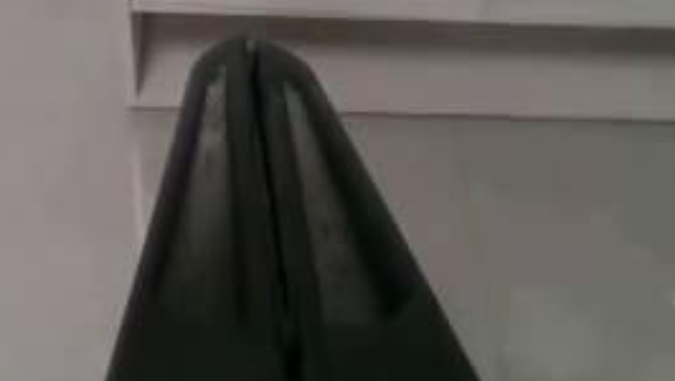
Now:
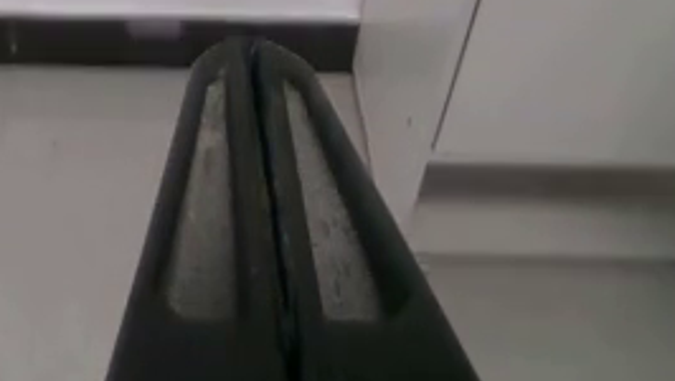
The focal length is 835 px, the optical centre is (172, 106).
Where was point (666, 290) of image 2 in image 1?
[427, 147]
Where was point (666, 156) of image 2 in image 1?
[399, 7]
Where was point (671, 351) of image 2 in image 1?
[410, 214]
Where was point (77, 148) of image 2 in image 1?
out of view
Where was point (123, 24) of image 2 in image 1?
out of view
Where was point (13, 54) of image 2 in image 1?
out of view
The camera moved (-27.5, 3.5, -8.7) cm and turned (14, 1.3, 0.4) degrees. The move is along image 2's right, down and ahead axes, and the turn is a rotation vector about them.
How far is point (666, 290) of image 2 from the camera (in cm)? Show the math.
Match in image 1: (427, 147)
Lens distortion: too large to triangulate
Depth by eye ~ 81.9 cm
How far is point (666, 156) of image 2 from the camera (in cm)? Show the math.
Match in image 1: (399, 7)
Lens distortion: too large to triangulate
Depth by eye ~ 72.3 cm
